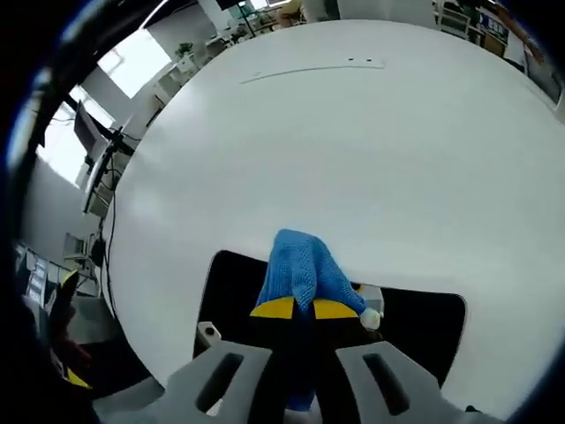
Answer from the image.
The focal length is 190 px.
farther object (the round table located at (x=353, y=151) | the blue cloth located at (x=301, y=274)):
round table
the spot at (x=279, y=69)/the spot at (x=439, y=165) farther from lens:
spot at (x=279, y=69)
the spot at (x=204, y=96) observed depth (inches):
13.6
the round table located at (x=353, y=151) to the blue cloth located at (x=301, y=274) straight line (inches):
5.0
